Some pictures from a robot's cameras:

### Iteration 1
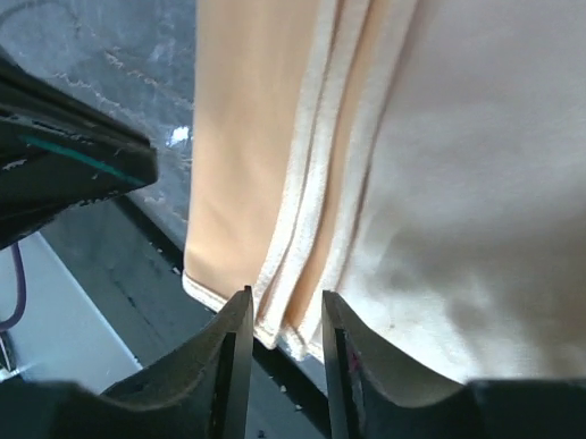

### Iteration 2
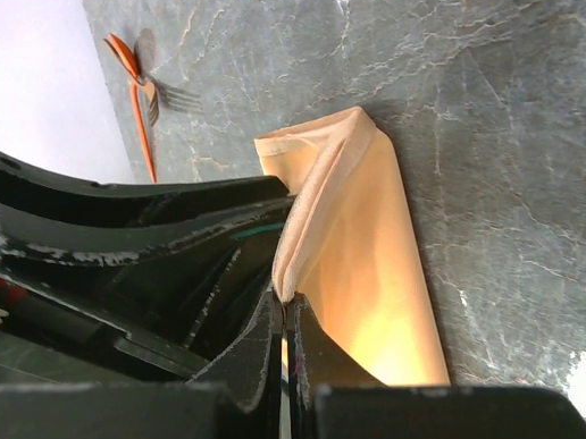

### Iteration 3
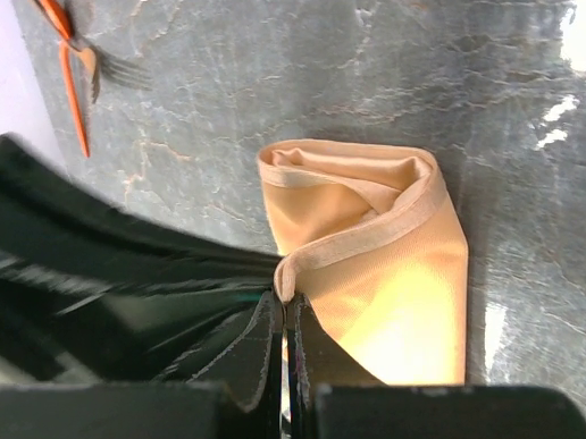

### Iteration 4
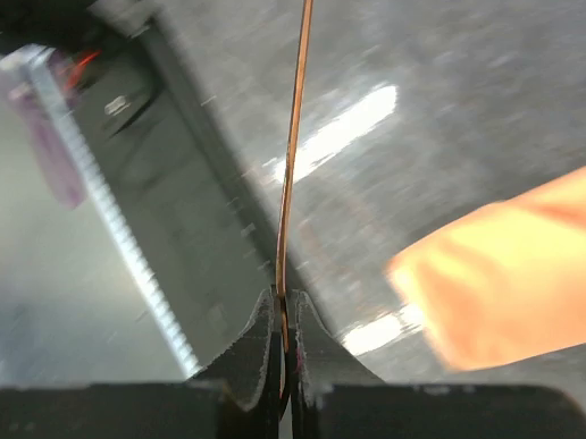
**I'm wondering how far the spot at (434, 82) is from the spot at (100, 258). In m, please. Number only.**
0.330

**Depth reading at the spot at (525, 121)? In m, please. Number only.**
0.247

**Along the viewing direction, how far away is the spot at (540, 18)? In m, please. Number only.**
0.238

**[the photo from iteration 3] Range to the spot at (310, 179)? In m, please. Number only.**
0.162

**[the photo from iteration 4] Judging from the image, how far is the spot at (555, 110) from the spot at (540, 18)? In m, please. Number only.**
0.049

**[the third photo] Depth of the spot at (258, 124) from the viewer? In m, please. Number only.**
0.222

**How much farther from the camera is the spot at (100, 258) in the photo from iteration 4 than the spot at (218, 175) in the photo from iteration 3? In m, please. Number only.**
0.148

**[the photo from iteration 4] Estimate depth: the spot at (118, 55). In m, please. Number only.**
0.369

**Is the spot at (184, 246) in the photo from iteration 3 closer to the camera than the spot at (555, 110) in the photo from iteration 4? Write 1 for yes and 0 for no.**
1

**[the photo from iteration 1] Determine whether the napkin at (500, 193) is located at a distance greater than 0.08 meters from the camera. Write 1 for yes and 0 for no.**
1

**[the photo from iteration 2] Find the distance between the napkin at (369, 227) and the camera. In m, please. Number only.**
0.182

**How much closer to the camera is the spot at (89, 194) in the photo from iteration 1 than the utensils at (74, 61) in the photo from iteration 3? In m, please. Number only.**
0.256

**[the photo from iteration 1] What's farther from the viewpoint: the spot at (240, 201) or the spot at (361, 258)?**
spot at (240, 201)

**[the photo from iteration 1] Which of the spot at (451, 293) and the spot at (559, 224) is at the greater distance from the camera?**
spot at (451, 293)

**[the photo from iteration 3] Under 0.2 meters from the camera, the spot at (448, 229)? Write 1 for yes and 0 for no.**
1

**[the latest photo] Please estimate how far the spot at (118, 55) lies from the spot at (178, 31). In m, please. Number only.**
0.061

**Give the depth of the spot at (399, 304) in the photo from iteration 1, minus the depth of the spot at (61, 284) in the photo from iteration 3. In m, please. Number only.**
0.041

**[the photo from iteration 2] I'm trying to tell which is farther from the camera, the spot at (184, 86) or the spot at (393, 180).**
spot at (184, 86)

